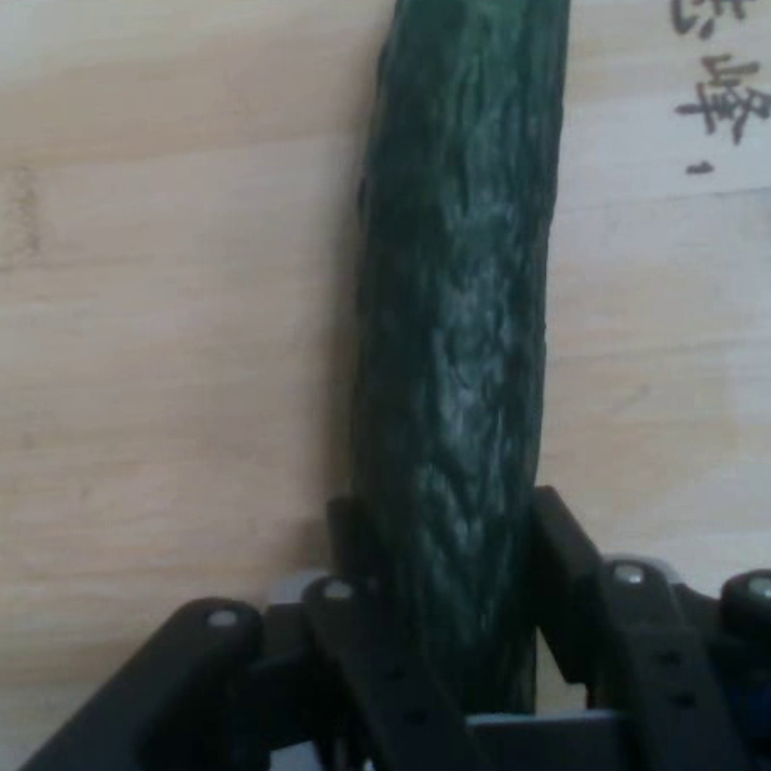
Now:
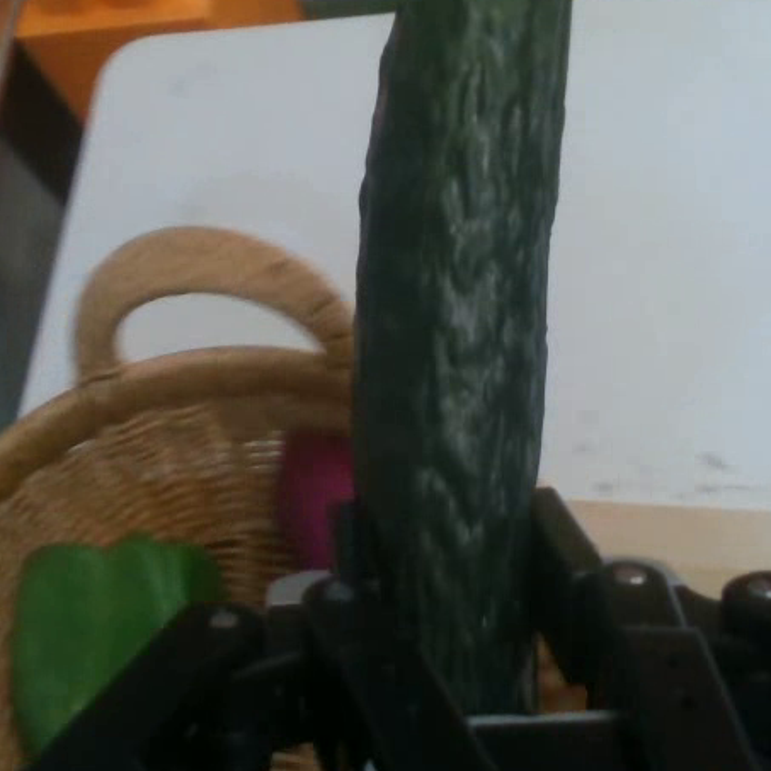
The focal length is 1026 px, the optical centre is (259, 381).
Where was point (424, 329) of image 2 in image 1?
moved
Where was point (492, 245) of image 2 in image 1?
moved
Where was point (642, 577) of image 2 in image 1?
on the gripper
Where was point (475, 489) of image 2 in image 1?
moved
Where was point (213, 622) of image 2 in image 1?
on the gripper
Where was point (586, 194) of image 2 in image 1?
out of view
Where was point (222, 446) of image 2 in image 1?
out of view
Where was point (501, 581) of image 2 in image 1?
moved
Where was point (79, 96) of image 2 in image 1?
out of view
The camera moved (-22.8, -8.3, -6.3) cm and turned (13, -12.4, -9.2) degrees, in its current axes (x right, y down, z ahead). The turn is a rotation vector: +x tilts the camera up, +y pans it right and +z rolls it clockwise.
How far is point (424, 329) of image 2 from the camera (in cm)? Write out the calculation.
Match in image 1: it moved, so can't triangulate
Estimated depth ≈ 15.4 cm
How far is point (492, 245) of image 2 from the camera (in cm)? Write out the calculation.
Match in image 1: it moved, so can't triangulate
Estimated depth ≈ 15.4 cm
